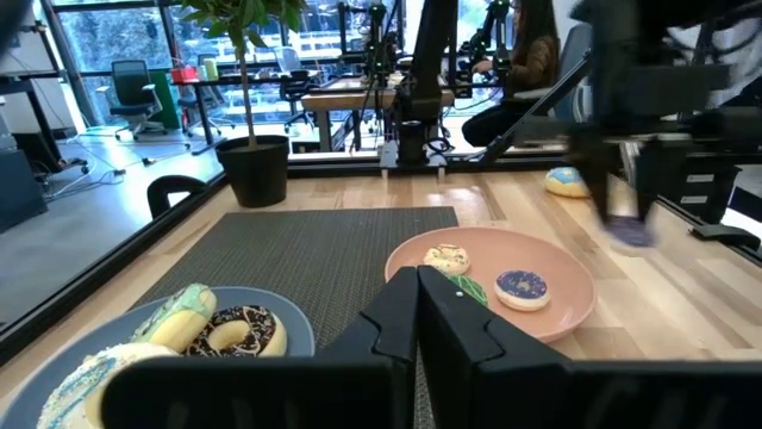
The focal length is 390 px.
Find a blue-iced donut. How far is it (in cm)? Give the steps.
Location: (522, 293)
Edges: (495, 290), (547, 290)
Apparent span = 547 - 495 = 52 px
True span ≈ 4.4 cm
Distance from the camera = focal length × true span / apparent span = 390 × 4.4 / 52 = 33.0 cm
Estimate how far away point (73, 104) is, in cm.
379.3
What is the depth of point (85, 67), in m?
3.826
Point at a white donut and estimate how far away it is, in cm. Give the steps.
Location: (445, 256)
Edges: (429, 249), (467, 268)
Apparent span = √((467 - 429)² + (268 - 249)²) = 42 px
True span ≈ 4.3 cm
Distance from the camera = focal length × true span / apparent span = 390 × 4.3 / 42 = 39.9 cm
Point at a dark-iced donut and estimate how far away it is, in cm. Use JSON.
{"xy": [244, 331], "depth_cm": 28.0}
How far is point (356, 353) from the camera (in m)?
0.060
